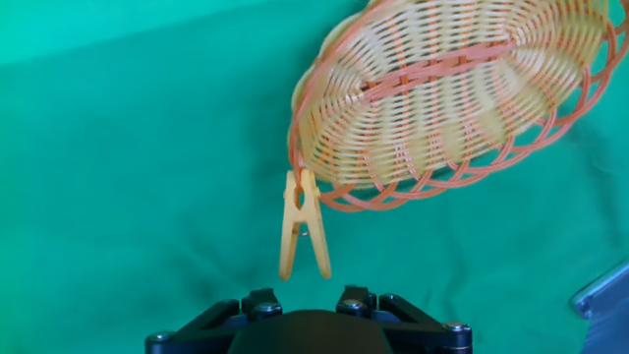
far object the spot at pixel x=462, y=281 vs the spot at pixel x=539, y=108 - the spot at pixel x=462, y=281
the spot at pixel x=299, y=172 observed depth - 0.236 metres
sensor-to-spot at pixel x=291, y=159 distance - 0.226 metres
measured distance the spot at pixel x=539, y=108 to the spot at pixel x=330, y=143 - 0.145 metres
